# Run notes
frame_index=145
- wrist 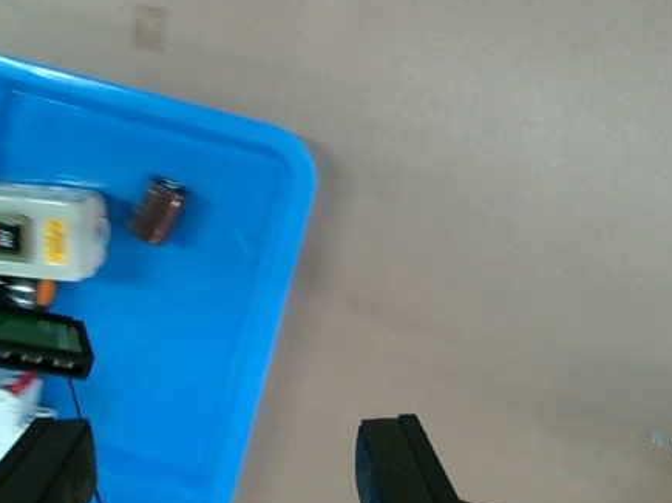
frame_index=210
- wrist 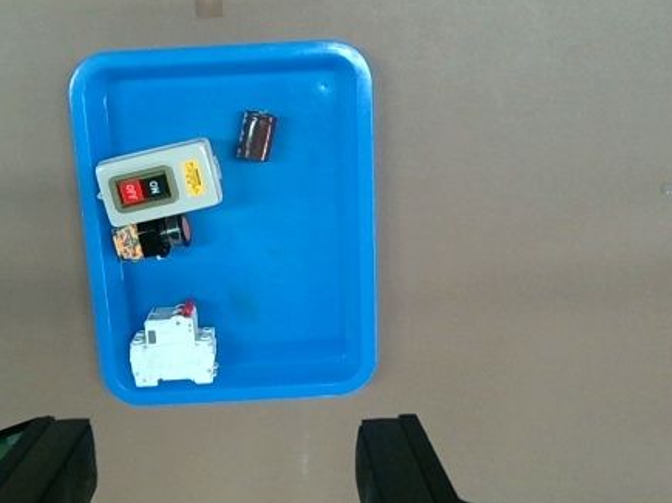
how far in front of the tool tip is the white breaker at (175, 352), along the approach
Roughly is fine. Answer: Approx. 388 mm
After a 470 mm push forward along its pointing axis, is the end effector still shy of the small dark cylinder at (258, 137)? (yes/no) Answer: No
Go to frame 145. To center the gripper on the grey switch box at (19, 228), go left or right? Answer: Left
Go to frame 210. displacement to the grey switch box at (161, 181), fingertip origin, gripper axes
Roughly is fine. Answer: Left: 77 mm, then up: 67 mm, then forward: 350 mm
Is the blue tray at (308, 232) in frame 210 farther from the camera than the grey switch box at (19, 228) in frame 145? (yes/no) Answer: Yes
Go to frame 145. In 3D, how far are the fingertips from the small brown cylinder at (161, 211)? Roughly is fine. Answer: Approx. 267 mm
